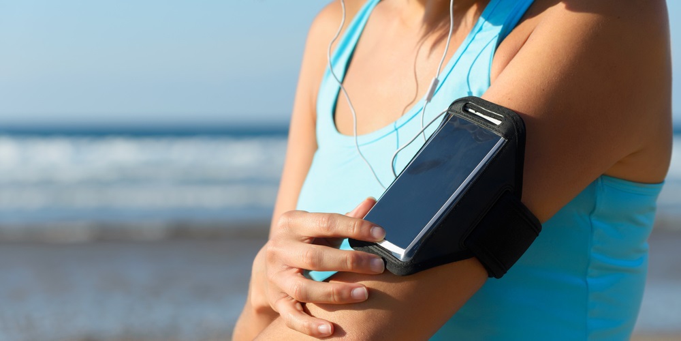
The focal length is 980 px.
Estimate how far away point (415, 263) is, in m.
0.733
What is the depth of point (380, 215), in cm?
76.6
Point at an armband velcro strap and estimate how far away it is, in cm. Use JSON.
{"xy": [503, 235], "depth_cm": 74.6}
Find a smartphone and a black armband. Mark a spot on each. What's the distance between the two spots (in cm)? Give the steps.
Smartphone: at (434, 181), depth ~ 75.7 cm
Black armband: at (458, 196), depth ~ 73.8 cm
Offset in the image plane ~ 2.0 cm
Depth offset = 75.7 - 73.8 = 1.9 cm
Total distance = sqrt(offset in the image plane**2 + depth offset**2) = sqrt(2.0**2 + 1.9**2) = 2.8 cm
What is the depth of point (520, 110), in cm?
75.7
